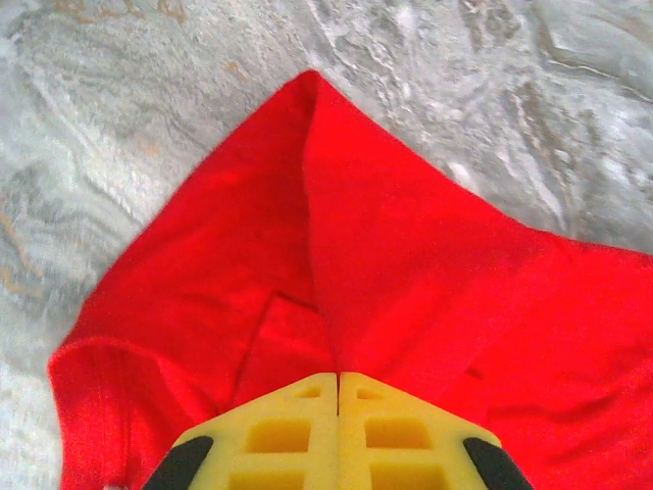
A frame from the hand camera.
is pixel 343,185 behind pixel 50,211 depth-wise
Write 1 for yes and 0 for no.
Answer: 1
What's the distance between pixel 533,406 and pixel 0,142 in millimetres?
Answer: 346 millimeters
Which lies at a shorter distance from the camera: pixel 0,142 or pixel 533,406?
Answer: Pixel 0,142
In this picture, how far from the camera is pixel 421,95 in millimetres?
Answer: 257 millimeters
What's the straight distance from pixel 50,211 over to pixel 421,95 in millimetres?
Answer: 217 millimeters
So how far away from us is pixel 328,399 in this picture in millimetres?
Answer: 76 millimeters
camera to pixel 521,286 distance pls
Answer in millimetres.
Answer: 266 millimeters
